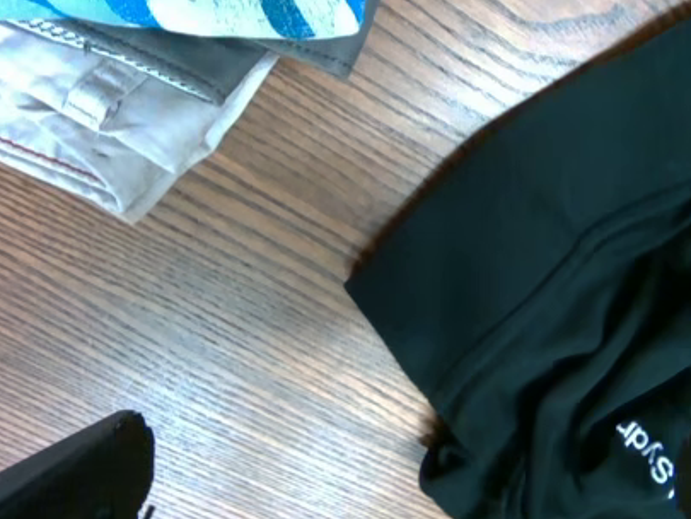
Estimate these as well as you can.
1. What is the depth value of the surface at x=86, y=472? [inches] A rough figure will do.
~3 in
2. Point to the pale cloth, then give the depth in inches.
x=74, y=93, 6 in
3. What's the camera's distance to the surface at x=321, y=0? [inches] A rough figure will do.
~5 in
